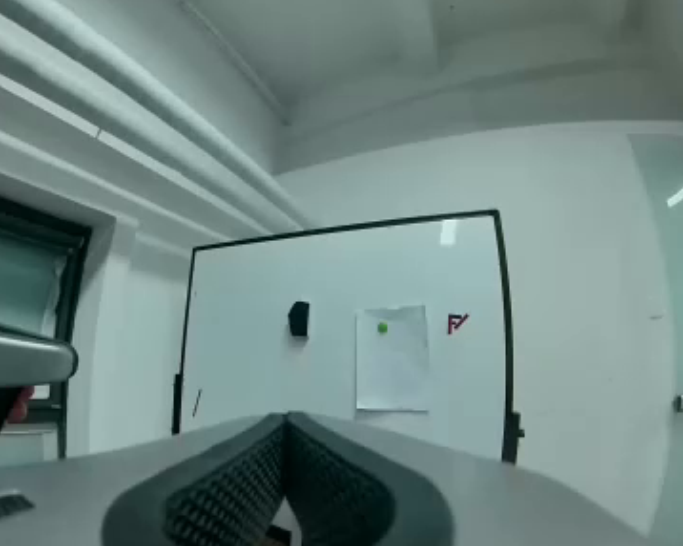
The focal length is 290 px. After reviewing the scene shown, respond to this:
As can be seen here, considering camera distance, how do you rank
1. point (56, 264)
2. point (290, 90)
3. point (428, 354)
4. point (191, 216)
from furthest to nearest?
point (290, 90), point (191, 216), point (56, 264), point (428, 354)

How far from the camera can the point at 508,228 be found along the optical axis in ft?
4.965

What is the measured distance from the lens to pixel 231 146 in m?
1.002

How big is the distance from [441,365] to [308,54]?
2.247 m

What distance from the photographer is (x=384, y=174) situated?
5.975 feet

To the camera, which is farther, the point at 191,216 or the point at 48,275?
the point at 191,216

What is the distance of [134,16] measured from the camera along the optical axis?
961mm

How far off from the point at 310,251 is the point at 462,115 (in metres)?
1.601

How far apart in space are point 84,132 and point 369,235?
3.675 ft

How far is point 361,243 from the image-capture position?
3.139 ft

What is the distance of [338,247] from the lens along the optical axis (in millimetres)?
976

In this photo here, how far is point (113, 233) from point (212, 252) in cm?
43.5

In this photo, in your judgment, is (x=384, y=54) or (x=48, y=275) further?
(x=384, y=54)

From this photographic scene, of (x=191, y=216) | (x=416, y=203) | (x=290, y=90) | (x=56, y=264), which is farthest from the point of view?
(x=290, y=90)

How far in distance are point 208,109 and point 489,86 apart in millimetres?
1940

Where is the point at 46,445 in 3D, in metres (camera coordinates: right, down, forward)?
(-1.253, 0.804, 0.755)

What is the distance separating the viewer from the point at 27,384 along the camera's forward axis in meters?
0.105

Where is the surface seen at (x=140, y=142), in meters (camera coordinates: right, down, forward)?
(-0.714, -0.482, 0.824)

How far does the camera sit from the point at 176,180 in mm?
1177

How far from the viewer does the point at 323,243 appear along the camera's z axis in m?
0.995

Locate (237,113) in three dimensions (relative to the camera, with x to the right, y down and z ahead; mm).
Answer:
(-694, -1127, 1762)

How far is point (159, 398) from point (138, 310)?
0.439m

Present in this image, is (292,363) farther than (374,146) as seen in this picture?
No
